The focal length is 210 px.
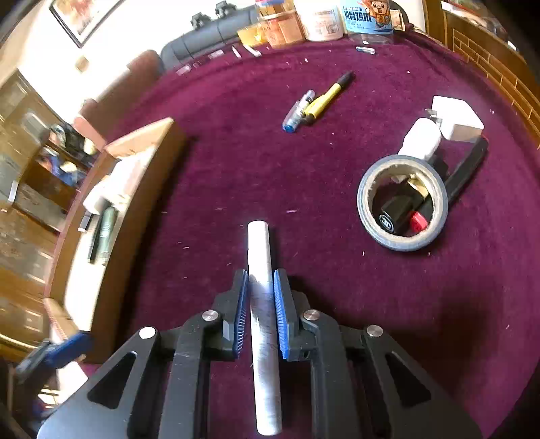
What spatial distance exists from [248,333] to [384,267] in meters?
0.093

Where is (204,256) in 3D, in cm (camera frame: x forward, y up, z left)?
(15.7, -2.7, 4.2)

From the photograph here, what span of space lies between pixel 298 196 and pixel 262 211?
2.9 cm

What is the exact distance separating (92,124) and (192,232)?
4.550ft

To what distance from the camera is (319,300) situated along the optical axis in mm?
114

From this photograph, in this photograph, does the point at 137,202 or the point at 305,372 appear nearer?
the point at 305,372

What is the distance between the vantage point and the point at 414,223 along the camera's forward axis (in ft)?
0.338

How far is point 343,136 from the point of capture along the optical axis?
0.163m

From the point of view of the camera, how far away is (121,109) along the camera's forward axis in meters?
1.070

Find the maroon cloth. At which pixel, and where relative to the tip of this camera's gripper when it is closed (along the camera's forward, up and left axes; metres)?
(236, 152), offset (0.070, 0.106, 0.024)

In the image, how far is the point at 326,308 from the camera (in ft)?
0.364

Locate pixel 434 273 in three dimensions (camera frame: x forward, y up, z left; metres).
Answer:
(0.092, -0.032, -0.109)

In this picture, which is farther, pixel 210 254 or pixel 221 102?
pixel 221 102

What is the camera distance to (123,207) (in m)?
0.234

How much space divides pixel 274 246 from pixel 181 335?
0.088 meters

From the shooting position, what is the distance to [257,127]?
20.8 cm

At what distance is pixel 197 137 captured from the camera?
0.796 ft

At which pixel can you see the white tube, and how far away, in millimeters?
(261, 287), 120 millimeters

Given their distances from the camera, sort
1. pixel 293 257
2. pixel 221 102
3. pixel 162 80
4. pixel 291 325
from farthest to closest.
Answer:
1. pixel 162 80
2. pixel 221 102
3. pixel 293 257
4. pixel 291 325
